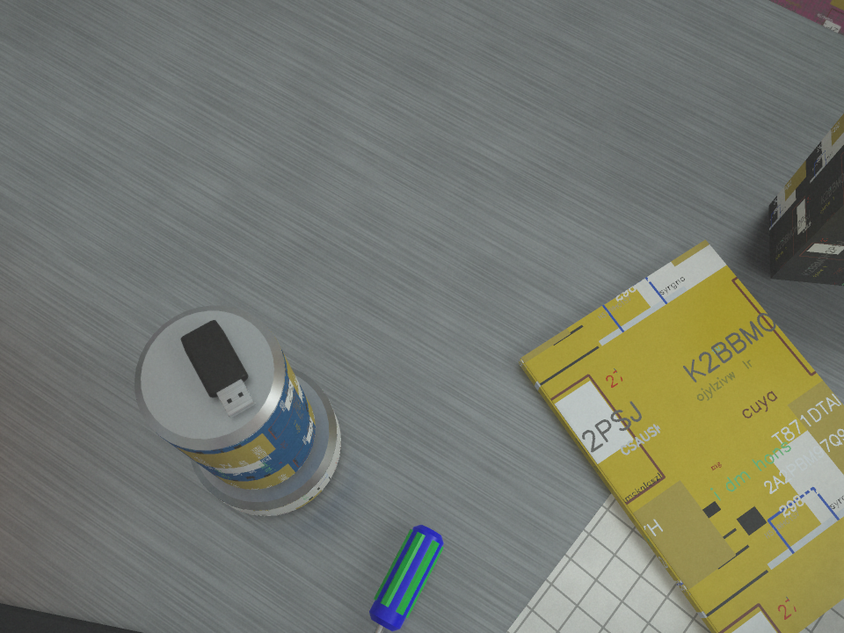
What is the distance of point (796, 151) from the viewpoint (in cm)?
59.5

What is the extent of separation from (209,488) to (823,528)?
13.74 inches

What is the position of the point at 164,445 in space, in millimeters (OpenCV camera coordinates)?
(-155, 78, 530)

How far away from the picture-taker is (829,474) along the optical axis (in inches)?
20.15

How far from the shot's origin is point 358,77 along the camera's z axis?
616 mm

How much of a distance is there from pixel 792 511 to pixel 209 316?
0.347m

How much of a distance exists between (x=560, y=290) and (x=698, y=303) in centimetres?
8.6

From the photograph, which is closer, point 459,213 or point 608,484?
point 608,484

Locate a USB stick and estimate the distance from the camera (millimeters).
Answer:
(218,367), 375 millimeters

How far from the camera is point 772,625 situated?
0.484 metres

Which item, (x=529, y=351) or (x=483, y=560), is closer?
(x=483, y=560)

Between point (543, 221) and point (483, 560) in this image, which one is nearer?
point (483, 560)

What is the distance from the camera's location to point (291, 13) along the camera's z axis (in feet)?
2.082

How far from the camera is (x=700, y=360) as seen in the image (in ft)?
1.756

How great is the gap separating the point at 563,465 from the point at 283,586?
178 millimetres

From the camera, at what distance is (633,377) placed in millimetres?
532

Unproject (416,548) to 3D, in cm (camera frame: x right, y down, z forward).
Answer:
(-0.3, 12.9, 48.9)

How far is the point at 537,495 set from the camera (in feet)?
1.702
